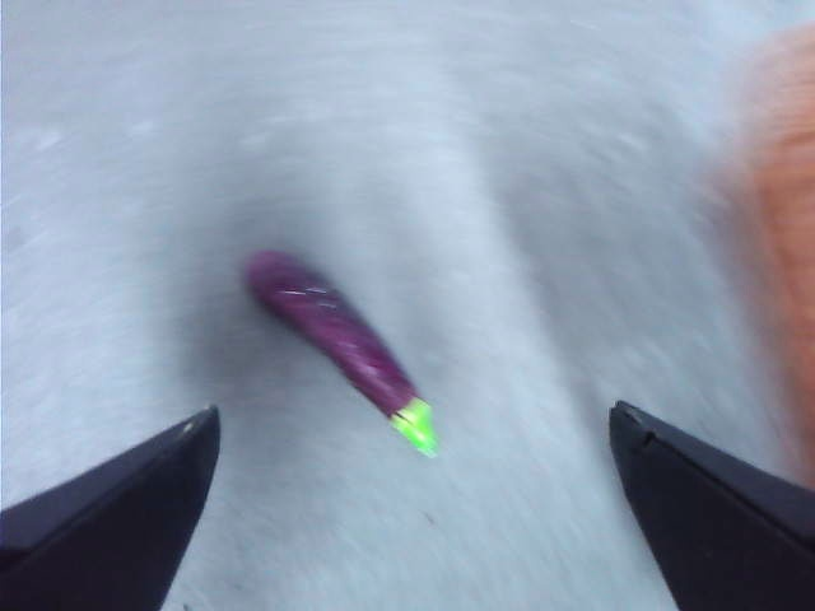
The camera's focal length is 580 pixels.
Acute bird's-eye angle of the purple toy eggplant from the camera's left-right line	40°
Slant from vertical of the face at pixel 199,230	90°
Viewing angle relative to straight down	26°
